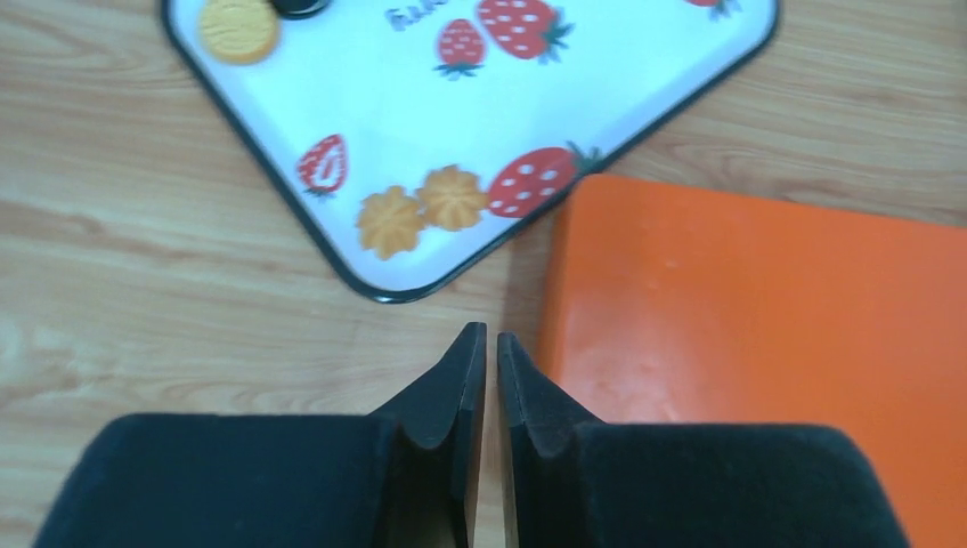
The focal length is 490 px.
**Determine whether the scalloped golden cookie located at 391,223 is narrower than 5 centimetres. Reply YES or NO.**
YES.

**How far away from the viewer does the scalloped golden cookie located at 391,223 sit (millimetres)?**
Close to 309 millimetres.

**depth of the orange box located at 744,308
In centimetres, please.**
Somewhere near 25.3 centimetres.

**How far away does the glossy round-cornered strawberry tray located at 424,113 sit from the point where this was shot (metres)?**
Estimated at 0.322 metres.

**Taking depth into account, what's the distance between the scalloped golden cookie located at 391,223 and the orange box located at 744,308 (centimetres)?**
The distance is about 20.7 centimetres.

